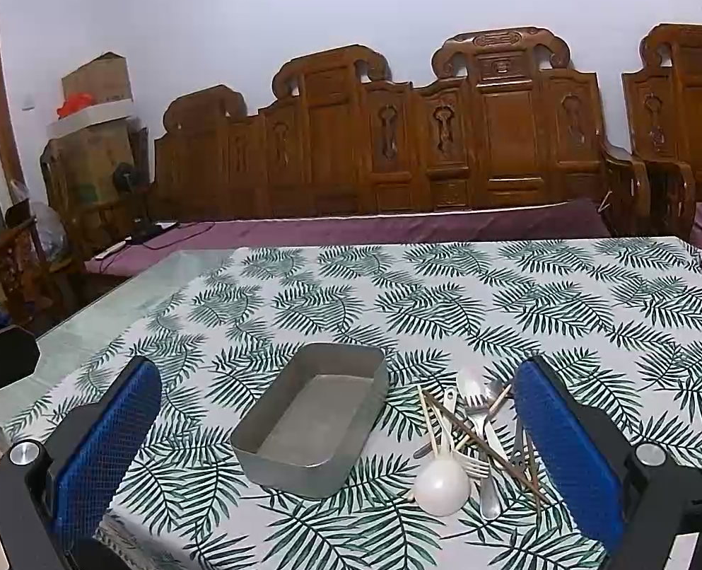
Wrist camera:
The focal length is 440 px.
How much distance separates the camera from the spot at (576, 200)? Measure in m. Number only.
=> 1.37
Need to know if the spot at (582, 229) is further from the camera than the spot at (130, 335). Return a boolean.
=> true
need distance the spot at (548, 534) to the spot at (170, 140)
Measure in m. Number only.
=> 2.29
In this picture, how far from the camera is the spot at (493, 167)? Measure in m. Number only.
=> 1.48
